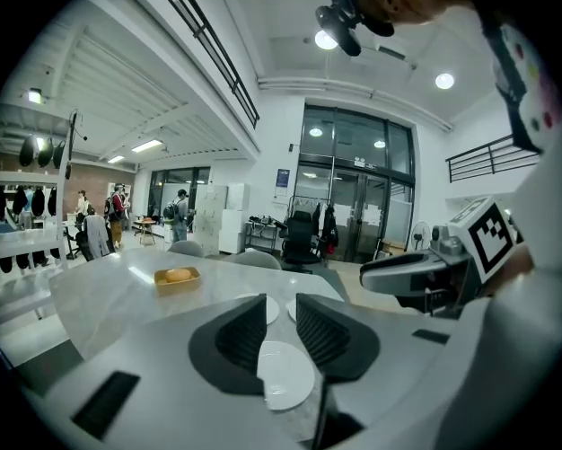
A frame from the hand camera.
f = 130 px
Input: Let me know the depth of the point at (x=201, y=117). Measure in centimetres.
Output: approximately 177.9 centimetres
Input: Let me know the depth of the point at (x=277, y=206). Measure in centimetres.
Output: approximately 316.2 centimetres
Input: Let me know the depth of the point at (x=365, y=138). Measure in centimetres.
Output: approximately 307.0 centimetres
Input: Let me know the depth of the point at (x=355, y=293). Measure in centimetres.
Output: approximately 173.3 centimetres
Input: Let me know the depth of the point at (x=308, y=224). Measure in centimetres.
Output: approximately 234.8 centimetres
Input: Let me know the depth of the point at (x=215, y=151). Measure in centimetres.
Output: approximately 330.0 centimetres
